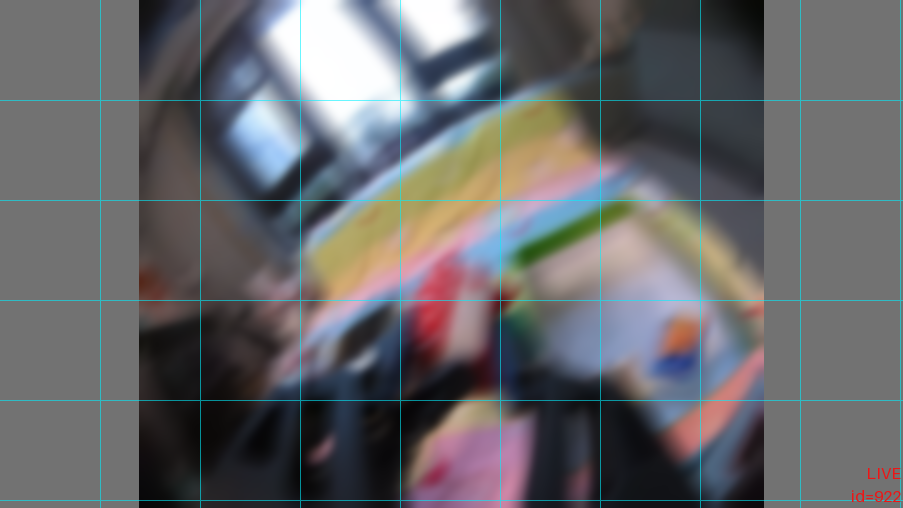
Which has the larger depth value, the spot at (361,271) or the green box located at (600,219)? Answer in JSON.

{"result": "spot at (361,271)"}

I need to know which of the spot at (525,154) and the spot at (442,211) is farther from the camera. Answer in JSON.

{"result": "spot at (442,211)"}

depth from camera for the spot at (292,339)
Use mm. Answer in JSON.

{"result_mm": 777}

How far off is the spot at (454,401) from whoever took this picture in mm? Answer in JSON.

{"result_mm": 87}

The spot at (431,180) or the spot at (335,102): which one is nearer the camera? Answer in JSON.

{"result": "spot at (431,180)"}

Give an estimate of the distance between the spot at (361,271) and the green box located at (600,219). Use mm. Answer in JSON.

{"result_mm": 662}

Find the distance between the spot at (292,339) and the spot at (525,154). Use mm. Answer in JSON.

{"result_mm": 1052}

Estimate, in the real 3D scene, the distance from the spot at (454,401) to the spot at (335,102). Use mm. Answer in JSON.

{"result_mm": 1419}

